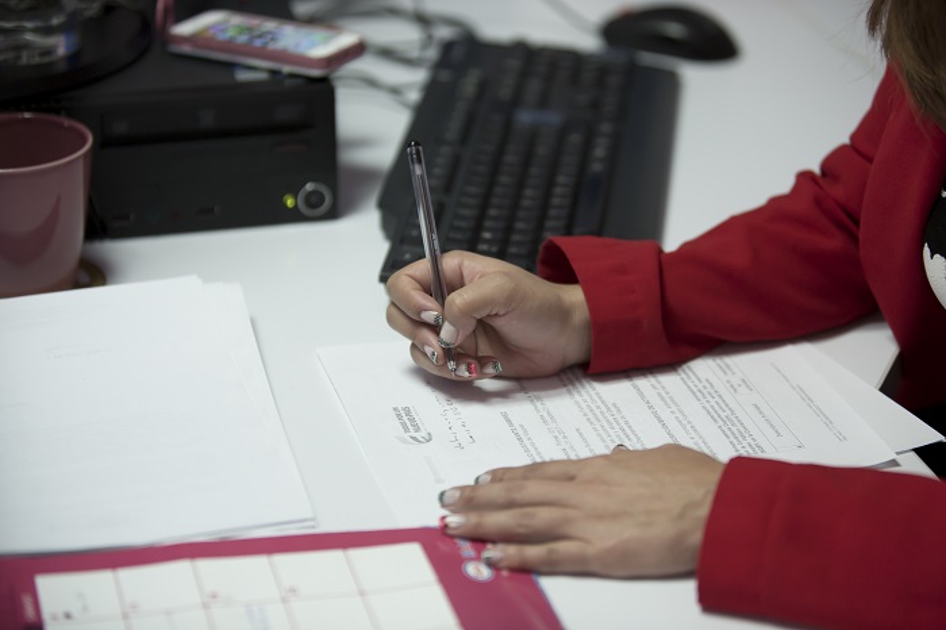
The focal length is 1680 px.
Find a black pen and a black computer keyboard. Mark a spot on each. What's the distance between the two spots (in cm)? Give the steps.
Black pen: at (429, 231), depth ≈ 86.7 cm
Black computer keyboard: at (533, 150), depth ≈ 109.1 cm
Difference in the image plane ≈ 8.9 cm
Depth difference = 109.1 - 86.7 = 22.4 cm
Total distance = sqrt(difference in the image plane^2 + depth difference^2) = sqrt(8.9^2 + 22.4^2) = 24.1 cm
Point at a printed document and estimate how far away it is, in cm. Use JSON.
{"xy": [587, 415], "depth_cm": 87.3}
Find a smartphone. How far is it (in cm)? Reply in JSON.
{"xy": [265, 42], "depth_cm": 101.9}
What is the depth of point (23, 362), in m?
0.86
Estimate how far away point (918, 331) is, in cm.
94.1
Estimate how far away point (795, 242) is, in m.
0.96
